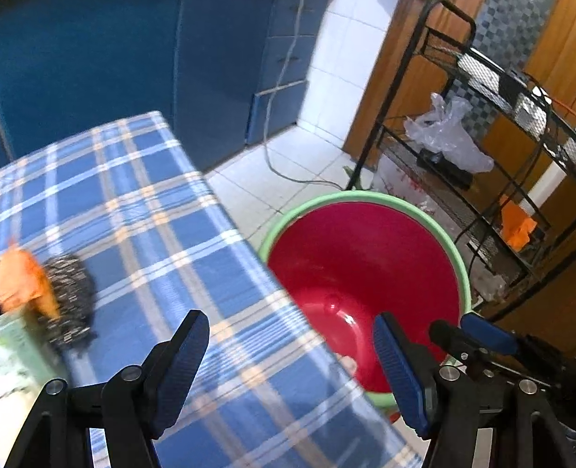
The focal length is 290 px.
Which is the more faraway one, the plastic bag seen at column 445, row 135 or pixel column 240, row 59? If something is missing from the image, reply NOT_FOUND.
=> pixel column 240, row 59
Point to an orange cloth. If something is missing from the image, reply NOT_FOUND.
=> column 518, row 223
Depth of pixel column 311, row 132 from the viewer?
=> 143.9cm
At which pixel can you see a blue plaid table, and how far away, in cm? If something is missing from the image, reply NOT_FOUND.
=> column 136, row 209, 23.9cm
